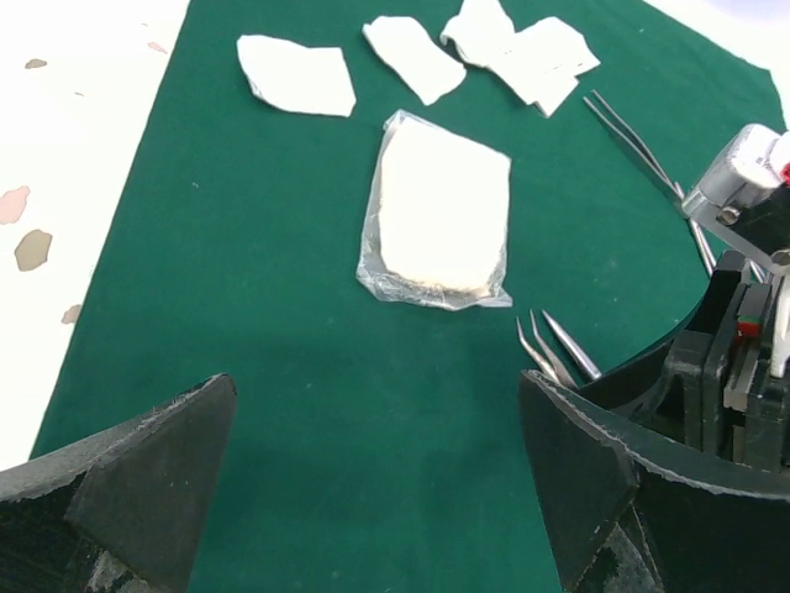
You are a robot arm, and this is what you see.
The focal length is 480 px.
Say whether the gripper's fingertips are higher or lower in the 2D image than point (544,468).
The gripper's fingertips are higher in the 2D image.
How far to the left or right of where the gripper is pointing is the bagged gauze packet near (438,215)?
Probably 3.0 cm right.
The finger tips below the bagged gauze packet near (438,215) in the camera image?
Yes.
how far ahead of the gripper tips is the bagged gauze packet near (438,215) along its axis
Looks like 14.0 cm.
